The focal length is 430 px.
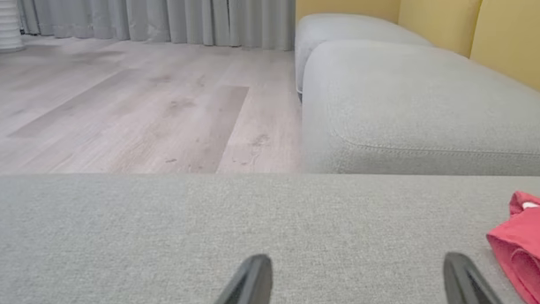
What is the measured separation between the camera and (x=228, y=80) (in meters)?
2.570

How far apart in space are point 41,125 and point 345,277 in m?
1.732

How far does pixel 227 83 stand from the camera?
8.151 ft

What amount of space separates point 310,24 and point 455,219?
2187 mm

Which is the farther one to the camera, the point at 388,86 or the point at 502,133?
the point at 388,86

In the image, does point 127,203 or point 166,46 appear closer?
point 127,203

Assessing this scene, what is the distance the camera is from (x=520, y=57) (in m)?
1.178

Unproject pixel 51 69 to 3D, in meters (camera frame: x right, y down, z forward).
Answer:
(-1.160, -0.426, 2.677)

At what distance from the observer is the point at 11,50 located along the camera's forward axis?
10.200ft

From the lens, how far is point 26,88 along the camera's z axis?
88.52 inches

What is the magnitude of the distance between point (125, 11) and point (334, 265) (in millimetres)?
3779

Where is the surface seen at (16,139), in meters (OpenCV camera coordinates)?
(-0.829, -0.031, 1.616)

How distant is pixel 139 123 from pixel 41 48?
186.2 centimetres

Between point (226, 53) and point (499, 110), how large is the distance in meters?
2.852

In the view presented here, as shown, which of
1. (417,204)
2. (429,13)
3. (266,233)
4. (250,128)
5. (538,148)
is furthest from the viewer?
(429,13)

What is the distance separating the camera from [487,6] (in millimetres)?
1455

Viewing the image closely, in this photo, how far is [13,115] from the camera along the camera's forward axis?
185.8 centimetres

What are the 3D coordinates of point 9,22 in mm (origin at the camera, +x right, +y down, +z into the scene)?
(-1547, -755, 3054)

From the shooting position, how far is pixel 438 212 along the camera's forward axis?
0.324 metres

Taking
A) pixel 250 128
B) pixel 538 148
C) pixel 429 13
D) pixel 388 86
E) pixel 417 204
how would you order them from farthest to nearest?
pixel 429 13, pixel 250 128, pixel 388 86, pixel 538 148, pixel 417 204

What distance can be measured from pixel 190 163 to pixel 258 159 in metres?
0.214

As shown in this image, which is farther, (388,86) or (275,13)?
(275,13)

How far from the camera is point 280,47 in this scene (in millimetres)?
3703
